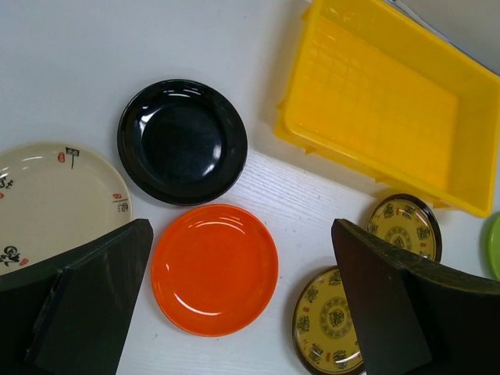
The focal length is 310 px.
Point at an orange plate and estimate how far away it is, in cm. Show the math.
Position in the image: (214, 271)
Endpoints: (214, 205), (214, 336)
Apparent span = 336 - 205 = 131 px
Real span ~ 15.1 cm
Depth = focal length * real span / apparent span = 310 * 15.1 / 131 = 35.7 cm
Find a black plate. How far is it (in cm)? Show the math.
Position in the image: (183, 146)
Endpoints: (118, 142), (247, 142)
Apparent span = 247 - 118 = 129 px
Real span ~ 14.7 cm
Depth = focal length * real span / apparent span = 310 * 14.7 / 129 = 35.3 cm
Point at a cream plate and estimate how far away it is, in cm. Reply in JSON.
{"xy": [65, 197], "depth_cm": 31.8}
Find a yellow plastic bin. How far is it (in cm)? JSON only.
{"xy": [384, 99], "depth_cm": 48.9}
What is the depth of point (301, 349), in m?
0.390
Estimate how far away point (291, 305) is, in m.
0.397
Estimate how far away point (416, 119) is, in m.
0.510
